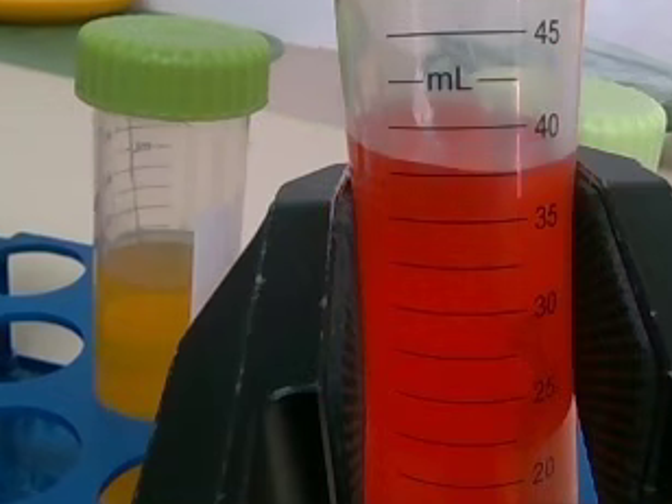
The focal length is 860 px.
1. From the camera, how far is the green-capped red test tube near <463, 243>?
The camera sees the green-capped red test tube near <463, 243> at a depth of 86 millimeters.
2. From the camera, how far is the spot at <123, 177>?
The camera sees the spot at <123, 177> at a depth of 152 millimeters.
3. From the camera, how far is the spot at <361, 212>?
The camera sees the spot at <361, 212> at a depth of 92 millimeters.
4. From the camera, how far is the spot at <561, 452>?
The camera sees the spot at <561, 452> at a depth of 98 millimeters.
5. From the camera, how far is the spot at <158, 478>?
The camera sees the spot at <158, 478> at a depth of 69 millimeters.
6. From the camera, how far is the spot at <389, 284>?
The camera sees the spot at <389, 284> at a depth of 91 millimeters.
